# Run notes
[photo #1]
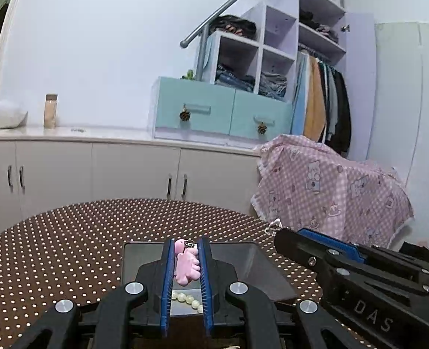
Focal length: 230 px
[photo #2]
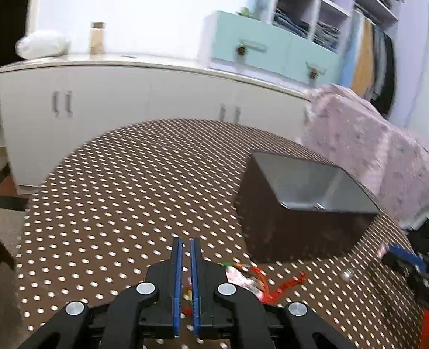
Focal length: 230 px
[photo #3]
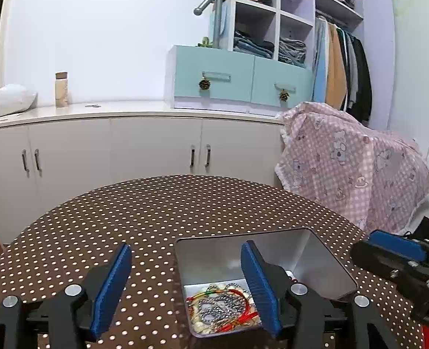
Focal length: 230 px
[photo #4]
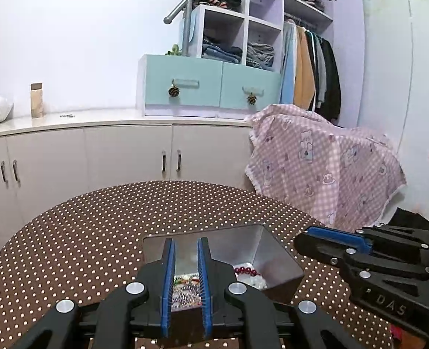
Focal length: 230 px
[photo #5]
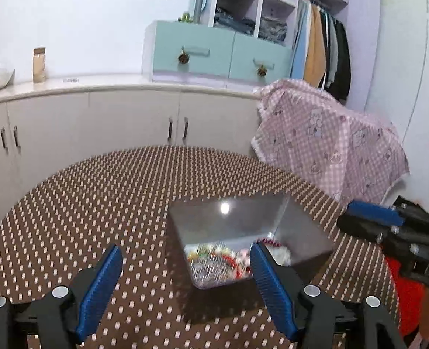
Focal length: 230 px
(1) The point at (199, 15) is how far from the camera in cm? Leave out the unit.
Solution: 91
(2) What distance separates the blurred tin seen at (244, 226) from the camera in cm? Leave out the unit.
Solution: 26
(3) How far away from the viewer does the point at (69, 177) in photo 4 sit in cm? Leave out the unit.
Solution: 84
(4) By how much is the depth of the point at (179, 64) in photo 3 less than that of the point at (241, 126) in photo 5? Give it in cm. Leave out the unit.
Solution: 20
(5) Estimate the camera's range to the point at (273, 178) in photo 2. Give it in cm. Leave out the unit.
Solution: 26
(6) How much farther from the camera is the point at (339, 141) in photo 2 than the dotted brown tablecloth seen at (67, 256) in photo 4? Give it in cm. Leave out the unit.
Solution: 70
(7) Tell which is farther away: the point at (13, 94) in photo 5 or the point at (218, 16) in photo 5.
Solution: point at (218, 16) in photo 5
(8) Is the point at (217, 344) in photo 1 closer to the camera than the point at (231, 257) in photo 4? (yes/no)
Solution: Yes.
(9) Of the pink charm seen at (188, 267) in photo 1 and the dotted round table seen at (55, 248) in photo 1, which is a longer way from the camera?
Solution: dotted round table
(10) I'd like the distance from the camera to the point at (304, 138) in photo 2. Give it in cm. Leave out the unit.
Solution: 112
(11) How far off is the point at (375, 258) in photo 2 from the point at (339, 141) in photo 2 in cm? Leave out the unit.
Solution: 84
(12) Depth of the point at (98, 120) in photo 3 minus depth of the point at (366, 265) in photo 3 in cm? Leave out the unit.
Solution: 68
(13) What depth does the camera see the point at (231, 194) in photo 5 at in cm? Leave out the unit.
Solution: 36
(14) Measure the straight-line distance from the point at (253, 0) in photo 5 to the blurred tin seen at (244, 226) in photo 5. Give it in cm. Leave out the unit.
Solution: 121
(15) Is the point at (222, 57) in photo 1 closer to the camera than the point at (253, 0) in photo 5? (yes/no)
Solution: No.
